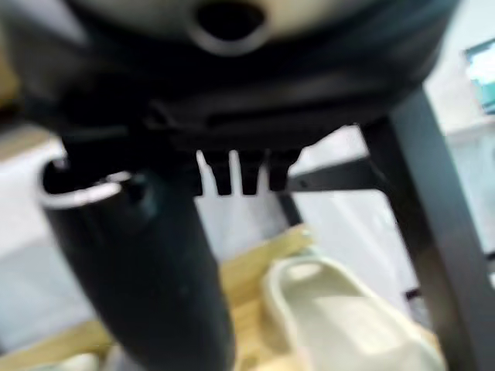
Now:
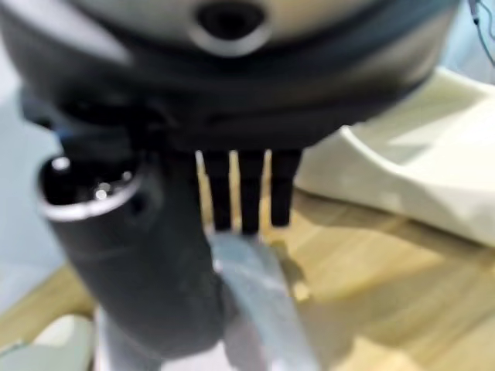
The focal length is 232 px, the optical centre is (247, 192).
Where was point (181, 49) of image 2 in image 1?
on the gripper
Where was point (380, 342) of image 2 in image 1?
out of view
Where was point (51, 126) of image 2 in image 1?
on the gripper
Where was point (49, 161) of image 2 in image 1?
on the gripper
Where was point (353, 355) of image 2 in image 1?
out of view
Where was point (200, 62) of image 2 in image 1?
on the gripper
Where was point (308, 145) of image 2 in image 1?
on the gripper
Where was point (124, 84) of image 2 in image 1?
on the gripper
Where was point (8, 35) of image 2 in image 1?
on the gripper
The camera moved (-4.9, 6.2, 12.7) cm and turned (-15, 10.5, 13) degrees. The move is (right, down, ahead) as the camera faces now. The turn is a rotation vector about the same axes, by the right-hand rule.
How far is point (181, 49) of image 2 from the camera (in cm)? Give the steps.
Same point in image 1: it moves with the camera, so can't triangulate
Depth ≈ 4.1 cm
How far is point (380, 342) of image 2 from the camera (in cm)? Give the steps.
Same point in image 1: out of view, so can't triangulate
Depth ≈ 9.4 cm
